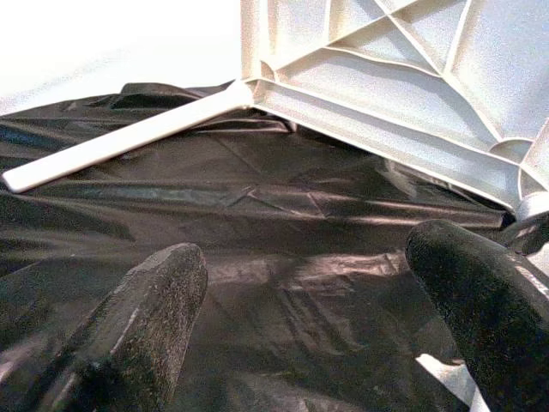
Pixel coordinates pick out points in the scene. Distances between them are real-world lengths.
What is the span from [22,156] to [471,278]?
1.516 feet

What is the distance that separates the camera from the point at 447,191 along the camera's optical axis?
401 millimetres

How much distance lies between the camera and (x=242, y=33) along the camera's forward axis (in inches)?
18.84

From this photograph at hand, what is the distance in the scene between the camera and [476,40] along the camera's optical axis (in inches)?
13.64

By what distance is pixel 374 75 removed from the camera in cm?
44.5

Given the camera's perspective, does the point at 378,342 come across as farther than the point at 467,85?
No

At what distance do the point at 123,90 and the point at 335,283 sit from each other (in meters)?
0.450

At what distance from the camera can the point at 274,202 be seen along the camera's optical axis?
14.27 inches

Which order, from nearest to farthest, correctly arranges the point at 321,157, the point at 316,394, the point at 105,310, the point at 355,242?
1. the point at 105,310
2. the point at 316,394
3. the point at 355,242
4. the point at 321,157

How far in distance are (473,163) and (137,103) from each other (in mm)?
448

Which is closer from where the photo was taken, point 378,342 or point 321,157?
point 378,342

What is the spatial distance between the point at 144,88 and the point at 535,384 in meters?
0.573

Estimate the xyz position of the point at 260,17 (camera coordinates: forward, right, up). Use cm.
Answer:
(47.4, -2.5, 25.7)

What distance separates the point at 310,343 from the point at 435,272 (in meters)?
0.183

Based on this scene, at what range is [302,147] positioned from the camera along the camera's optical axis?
448mm

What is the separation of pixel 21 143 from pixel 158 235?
0.772 feet

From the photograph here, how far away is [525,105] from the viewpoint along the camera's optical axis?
0.335 metres

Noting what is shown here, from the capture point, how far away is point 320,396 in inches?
8.99

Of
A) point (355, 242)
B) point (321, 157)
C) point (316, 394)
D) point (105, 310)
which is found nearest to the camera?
point (105, 310)

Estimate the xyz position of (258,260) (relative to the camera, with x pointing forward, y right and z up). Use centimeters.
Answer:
(30.3, -1.8, -4.8)

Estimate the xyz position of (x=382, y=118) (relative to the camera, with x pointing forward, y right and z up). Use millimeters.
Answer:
(455, 135, 113)

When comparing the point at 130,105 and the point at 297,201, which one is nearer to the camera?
the point at 297,201

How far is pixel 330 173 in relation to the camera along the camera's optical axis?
0.410m
